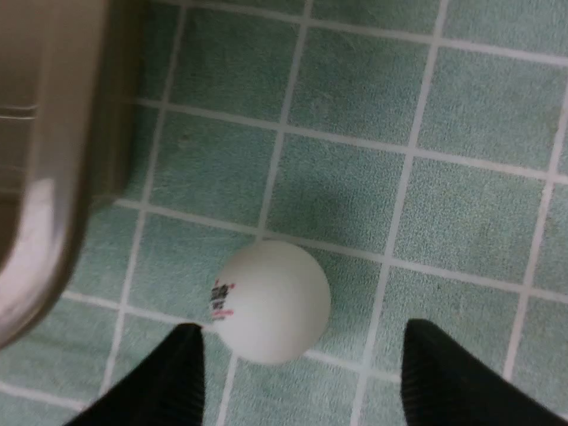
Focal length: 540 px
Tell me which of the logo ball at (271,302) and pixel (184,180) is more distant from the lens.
Pixel (184,180).
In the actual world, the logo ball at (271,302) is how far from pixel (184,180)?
7.0 centimetres.
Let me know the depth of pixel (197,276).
21.2 centimetres.
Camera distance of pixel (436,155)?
20.0 centimetres.
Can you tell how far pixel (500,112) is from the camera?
19.7 centimetres.
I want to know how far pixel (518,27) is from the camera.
19.8 centimetres.
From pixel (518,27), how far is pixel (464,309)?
10.5 centimetres.
